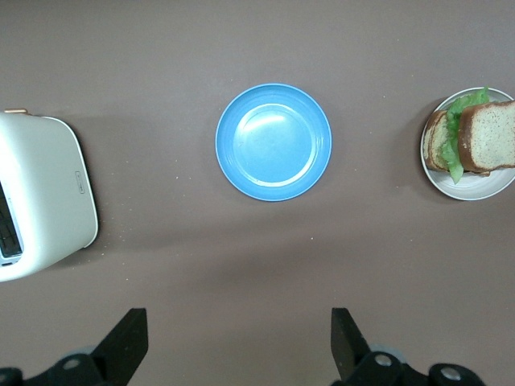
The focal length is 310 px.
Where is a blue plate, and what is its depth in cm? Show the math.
Position in the image: (272, 141)
Edges: (273, 84), (273, 200)
Span in the image = 200 − 84 = 116 px
True span ≈ 19.8 cm
Depth = focal length × true span / span in the image = 310 × 19.8 / 116 = 52.9 cm
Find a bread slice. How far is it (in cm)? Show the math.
Position in the image: (487, 125)
Edges: (486, 104), (486, 170)
Span in the image = 170 − 104 = 66 px
True span ≈ 10.4 cm
Depth = focal length × true span / span in the image = 310 × 10.4 / 66 = 48.8 cm
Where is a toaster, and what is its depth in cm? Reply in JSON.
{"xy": [49, 220], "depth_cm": 41.6}
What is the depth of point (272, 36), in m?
0.526
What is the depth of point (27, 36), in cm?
50.9
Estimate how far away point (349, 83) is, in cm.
54.3
